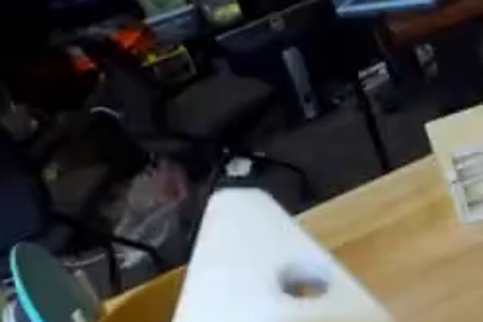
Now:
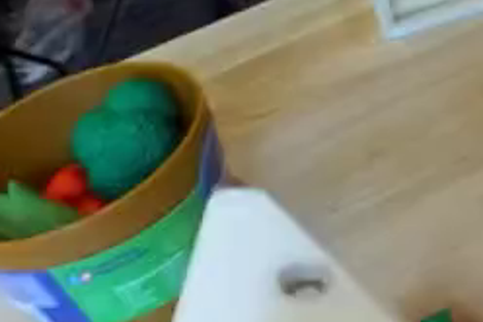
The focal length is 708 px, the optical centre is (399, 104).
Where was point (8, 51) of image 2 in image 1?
[110, 237]
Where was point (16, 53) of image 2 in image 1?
[117, 239]
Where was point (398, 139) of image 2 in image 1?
[477, 321]
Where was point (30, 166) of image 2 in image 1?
out of view
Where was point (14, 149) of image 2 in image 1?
out of view
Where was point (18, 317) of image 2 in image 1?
out of view
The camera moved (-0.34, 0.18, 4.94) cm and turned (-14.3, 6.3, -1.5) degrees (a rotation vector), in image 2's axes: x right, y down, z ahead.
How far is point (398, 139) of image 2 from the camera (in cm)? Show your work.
Match in image 1: (477, 321)
Lens distortion: small
With the camera's turn undone = (477, 321) rotated by (14.3, -6.3, 1.5) degrees = (394, 138)
Parallax in x = 394 - 398 = -4 px, too small to triangulate
Estimated depth ≈ 46.3 cm
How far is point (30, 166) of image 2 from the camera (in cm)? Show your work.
Match in image 1: out of view, so can't triangulate
Estimated depth ≈ 41.3 cm
